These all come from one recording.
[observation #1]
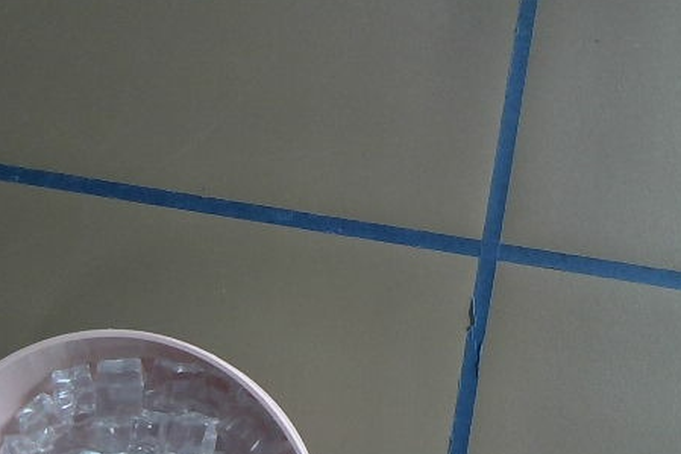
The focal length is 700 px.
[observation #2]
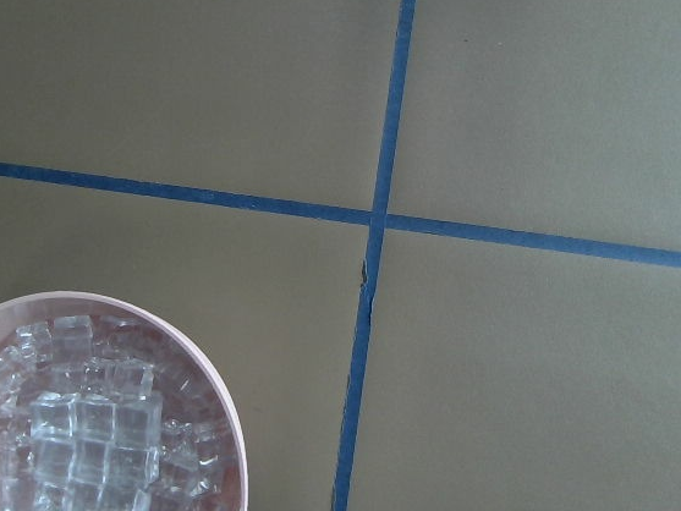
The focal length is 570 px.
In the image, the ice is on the left.
